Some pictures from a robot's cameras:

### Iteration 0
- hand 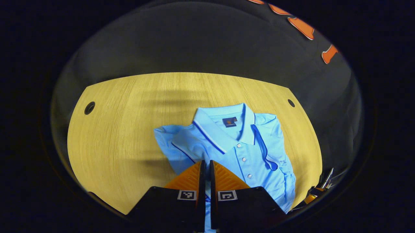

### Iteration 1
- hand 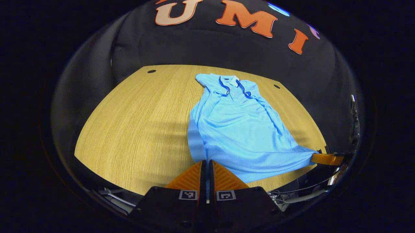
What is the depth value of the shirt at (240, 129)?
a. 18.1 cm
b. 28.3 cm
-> b
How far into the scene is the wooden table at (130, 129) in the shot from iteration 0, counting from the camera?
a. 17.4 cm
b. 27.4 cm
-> a
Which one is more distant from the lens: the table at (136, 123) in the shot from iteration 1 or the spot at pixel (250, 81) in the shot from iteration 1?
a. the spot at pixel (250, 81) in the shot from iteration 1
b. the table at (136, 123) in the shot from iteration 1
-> a
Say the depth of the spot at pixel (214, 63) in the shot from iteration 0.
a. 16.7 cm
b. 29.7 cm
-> b
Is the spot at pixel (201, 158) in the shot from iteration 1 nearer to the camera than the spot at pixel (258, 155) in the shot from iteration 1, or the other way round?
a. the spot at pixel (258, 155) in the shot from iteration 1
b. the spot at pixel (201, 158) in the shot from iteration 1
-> b
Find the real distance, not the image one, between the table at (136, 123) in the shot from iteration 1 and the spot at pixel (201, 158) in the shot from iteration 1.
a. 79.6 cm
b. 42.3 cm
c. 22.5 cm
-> c
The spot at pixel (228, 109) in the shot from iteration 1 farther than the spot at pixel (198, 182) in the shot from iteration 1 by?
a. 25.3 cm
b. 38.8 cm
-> a
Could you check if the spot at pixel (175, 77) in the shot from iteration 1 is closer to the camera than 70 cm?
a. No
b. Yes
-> b
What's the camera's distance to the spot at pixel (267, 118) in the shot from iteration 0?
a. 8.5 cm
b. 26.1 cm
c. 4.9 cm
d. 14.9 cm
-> b
